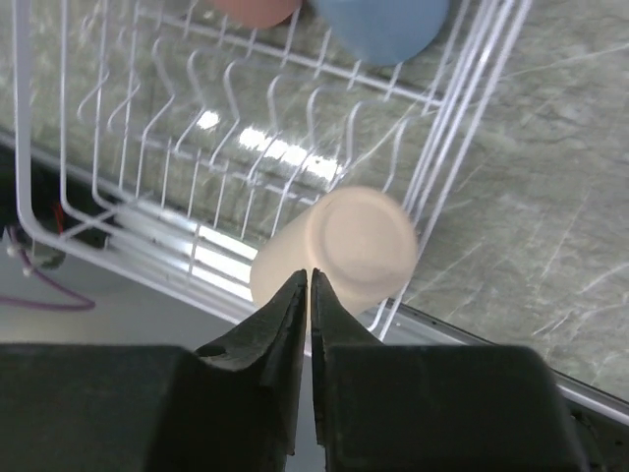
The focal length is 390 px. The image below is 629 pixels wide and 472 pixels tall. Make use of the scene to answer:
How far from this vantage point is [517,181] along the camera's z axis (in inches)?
12.49

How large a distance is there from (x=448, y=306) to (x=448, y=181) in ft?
0.395

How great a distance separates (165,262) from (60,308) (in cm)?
18.5

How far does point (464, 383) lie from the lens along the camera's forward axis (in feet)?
0.103

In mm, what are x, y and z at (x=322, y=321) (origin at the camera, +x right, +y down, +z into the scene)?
(0, 21, 94)

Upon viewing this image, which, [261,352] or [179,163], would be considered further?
[179,163]

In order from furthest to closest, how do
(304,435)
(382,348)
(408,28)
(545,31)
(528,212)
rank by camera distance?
(528,212) → (545,31) → (408,28) → (304,435) → (382,348)

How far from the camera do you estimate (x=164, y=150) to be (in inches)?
15.31

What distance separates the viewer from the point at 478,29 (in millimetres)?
291

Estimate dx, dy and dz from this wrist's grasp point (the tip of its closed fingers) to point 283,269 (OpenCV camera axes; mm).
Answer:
(-17, 2, 74)

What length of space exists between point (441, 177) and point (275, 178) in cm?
15.2

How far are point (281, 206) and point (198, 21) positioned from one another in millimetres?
182

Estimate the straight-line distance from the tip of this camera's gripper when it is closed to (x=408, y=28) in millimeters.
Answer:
168

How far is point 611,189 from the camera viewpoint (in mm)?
302

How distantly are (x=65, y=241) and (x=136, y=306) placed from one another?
0.162m

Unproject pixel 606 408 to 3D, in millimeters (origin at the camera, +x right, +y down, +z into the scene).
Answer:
(266, 163, 355)

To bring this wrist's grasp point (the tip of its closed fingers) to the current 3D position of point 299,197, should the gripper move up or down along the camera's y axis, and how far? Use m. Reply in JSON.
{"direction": "up", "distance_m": 0.053}

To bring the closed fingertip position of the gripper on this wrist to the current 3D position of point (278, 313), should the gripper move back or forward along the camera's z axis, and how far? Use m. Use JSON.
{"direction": "back", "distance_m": 0.050}

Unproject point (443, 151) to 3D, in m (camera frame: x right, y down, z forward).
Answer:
(0.103, -0.069, 0.325)

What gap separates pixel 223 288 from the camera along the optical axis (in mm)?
423

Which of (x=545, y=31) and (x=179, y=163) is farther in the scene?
(x=179, y=163)

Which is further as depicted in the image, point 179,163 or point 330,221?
point 179,163

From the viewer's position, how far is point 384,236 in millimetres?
195

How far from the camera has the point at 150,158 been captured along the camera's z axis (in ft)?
1.299

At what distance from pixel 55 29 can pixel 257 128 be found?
0.753 feet

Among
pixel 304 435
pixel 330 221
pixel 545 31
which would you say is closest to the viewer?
pixel 304 435

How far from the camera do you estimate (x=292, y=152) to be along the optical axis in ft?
1.173
